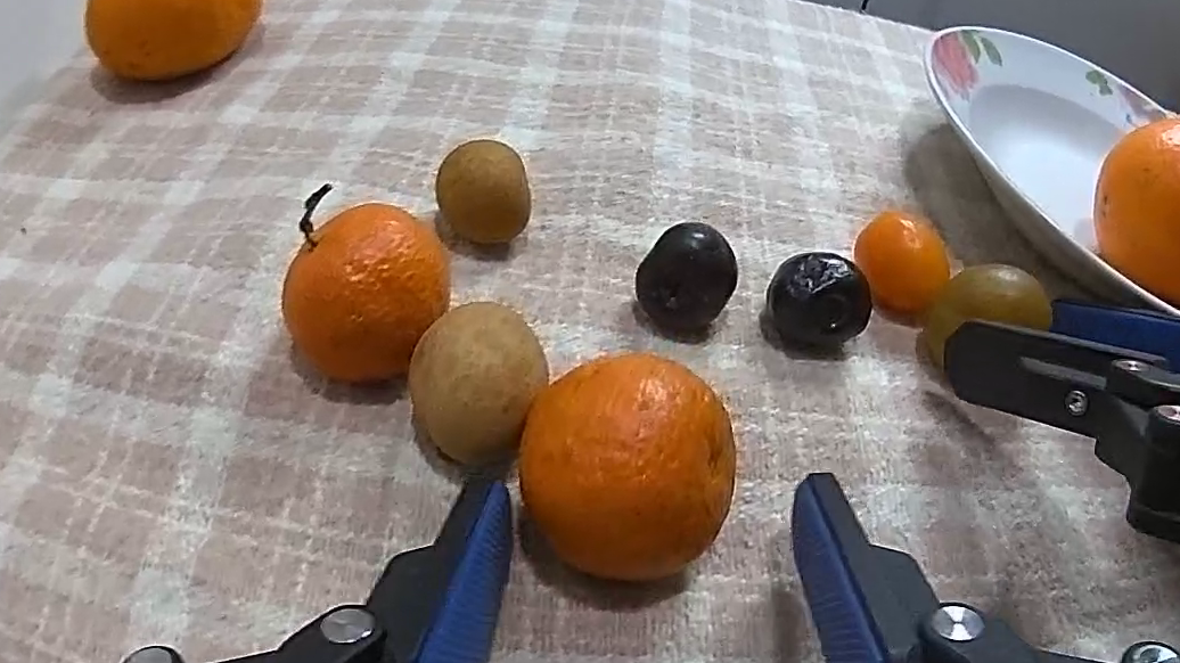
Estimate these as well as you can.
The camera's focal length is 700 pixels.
Input: Jaw opening for the orange at (x=624, y=444)?
Output: 3.5 cm
Input: Checking: how far is the orange at (x=624, y=444) from my camera right now?
Output: 10.4 cm
